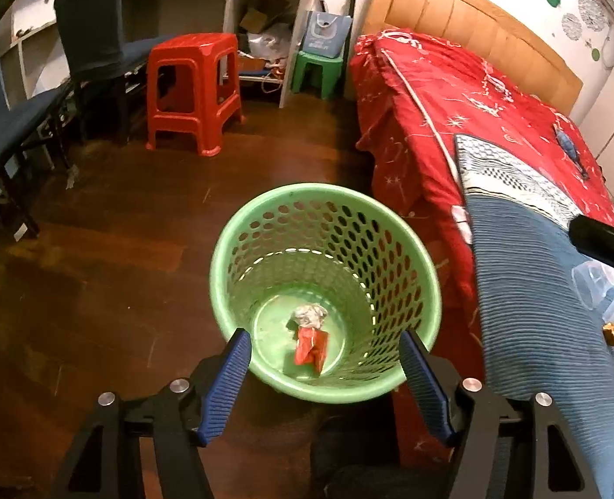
(1) From this vantage point, how far off is point column 298, row 83 in centimeters? Roughly is fine. Just the number.
Solution: 139
(2) How far away does point column 182, row 172 sit from the point where this was shot in centimeters? Roughly is fine. Just the number.
Solution: 91
(3) Give me the direct distance from point column 298, row 83 to point column 354, row 428. Measure in centimeters. Roughly is fine. Just the number.
Solution: 166
(4) Estimate the real-world distance between point column 516, row 95 and point column 411, row 411. Measure in centimeters. Roughly is fine. Just the number.
Solution: 165
